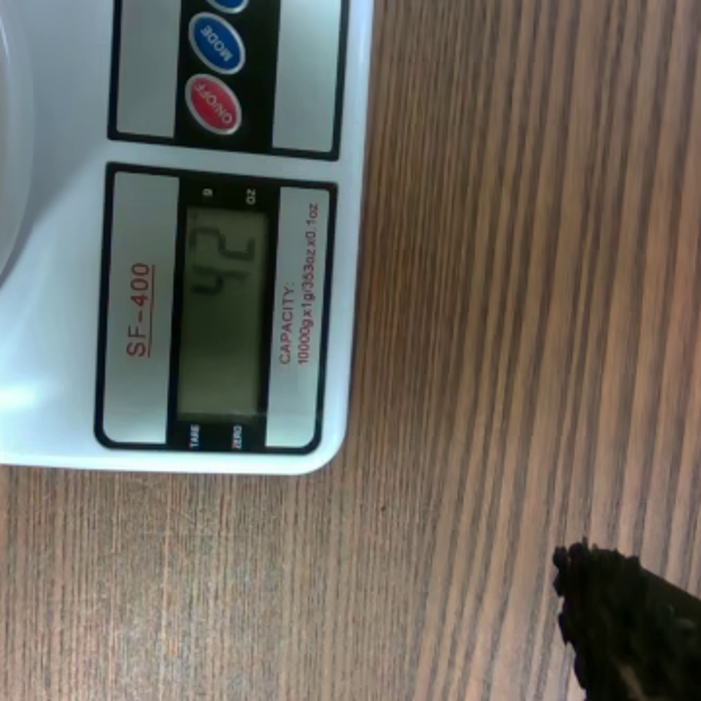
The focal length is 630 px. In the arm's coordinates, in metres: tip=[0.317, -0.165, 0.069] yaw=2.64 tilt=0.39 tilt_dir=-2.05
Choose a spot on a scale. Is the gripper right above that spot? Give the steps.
Scale: at (150, 357)
Spot straight below the gripper: (284, 469)
Offset right in the picture ≈ -0.032 m
Offset up in the picture ≈ 0.029 m
Picture right, in the arm's axes = (cos(yaw), sin(yaw)) = (cos(2.64), sin(2.64)) = (-0.877, 0.481)
Picture up, in the arm's axes = (-sin(yaw), cos(yaw)) = (-0.481, -0.877)
Move = offset right · picture right + offset up · picture up = -0.032 · (-0.877, 0.481) + 0.029 · (-0.481, -0.877) = (0.014, -0.041) m
Goal = tip + move = (0.317, -0.165) + (0.014, -0.041) = (0.331, -0.206) m
Length of the move = √(0.014² + (-0.041)²) = 0.043 m
Lined up (within 0.02 m)? 0.043 ≥ 0.02, so no
